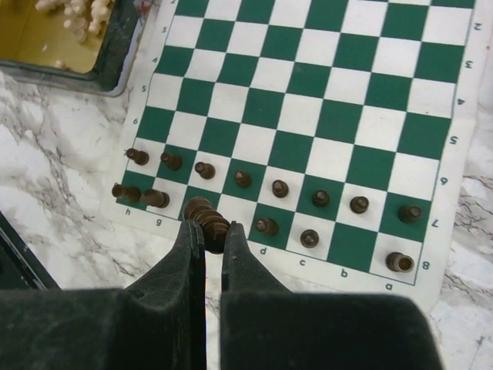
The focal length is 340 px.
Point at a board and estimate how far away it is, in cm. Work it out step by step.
Position in the image: (308, 92)
Edge pixels: (134, 87), (465, 157)
Apparent span = sqrt((465 - 134)^2 + (157 - 87)^2) = 338 px
Real span: about 33.4 cm
Depth = focal length * real span / apparent span = 340 * 33.4 / 338 = 33.6 cm
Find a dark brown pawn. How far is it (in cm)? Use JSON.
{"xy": [138, 156], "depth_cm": 34.3}
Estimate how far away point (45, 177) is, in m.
0.388
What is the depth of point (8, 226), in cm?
39.0
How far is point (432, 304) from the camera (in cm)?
27.6
